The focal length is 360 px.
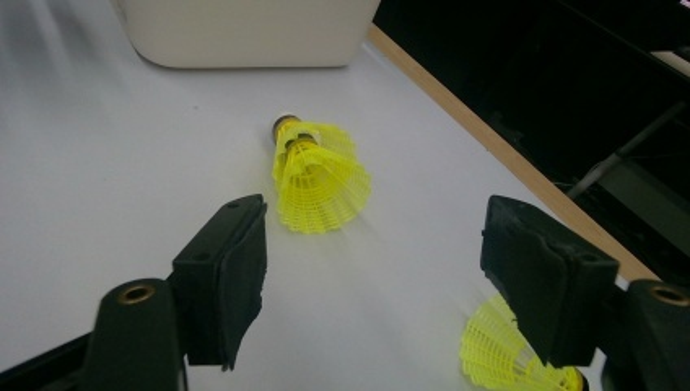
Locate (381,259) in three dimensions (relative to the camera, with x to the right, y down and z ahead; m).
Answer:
(0.027, 0.047, 0.257)

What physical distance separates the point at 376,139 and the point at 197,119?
16.7cm

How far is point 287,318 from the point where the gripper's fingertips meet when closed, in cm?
12.0

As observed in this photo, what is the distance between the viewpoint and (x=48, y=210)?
7.75 inches

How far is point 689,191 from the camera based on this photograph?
4.198 ft

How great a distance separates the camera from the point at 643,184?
4.426 feet

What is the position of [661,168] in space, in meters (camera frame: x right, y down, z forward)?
(1.178, -0.099, 1.304)

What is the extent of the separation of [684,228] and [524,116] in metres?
0.710

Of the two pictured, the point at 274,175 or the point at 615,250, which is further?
the point at 615,250

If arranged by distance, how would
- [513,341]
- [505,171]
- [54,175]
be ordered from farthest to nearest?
1. [505,171]
2. [513,341]
3. [54,175]

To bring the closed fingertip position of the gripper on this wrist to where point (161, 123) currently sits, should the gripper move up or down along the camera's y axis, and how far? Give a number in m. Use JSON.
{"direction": "up", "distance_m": 0.062}

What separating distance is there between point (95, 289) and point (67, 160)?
9.5cm

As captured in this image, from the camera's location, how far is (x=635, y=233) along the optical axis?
1.530 meters

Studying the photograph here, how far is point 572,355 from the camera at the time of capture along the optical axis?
0.235 feet

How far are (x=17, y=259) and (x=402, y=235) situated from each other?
23.5 cm

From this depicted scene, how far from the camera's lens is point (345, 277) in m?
0.237

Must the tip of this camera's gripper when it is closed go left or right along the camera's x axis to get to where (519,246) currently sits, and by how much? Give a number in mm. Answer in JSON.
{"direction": "right", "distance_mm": 32}

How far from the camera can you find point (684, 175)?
4.166 feet

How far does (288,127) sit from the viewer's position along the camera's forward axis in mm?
263

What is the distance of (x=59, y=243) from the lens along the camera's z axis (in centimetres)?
18.8

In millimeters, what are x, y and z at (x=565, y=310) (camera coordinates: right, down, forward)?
(44, 23, 69)

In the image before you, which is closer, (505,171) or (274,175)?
(274,175)

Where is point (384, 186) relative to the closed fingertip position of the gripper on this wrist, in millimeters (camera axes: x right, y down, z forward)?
(27, -14, 200)

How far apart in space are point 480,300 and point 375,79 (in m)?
0.291

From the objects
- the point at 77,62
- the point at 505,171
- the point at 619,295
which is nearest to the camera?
the point at 619,295

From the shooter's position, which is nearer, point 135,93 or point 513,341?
point 513,341

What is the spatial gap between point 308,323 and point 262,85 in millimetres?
239
